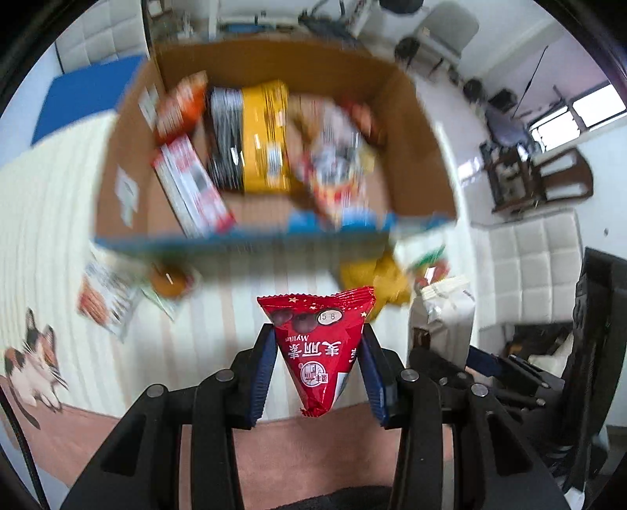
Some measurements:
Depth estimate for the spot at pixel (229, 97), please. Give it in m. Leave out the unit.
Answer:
0.222
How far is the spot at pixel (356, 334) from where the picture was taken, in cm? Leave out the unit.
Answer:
10.9
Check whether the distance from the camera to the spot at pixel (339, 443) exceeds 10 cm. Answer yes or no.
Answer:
yes
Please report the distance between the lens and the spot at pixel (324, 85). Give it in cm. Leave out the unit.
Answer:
25.8
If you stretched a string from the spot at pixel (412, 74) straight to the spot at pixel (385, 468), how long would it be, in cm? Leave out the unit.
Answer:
235.6
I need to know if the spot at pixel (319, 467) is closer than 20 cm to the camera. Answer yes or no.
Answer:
no
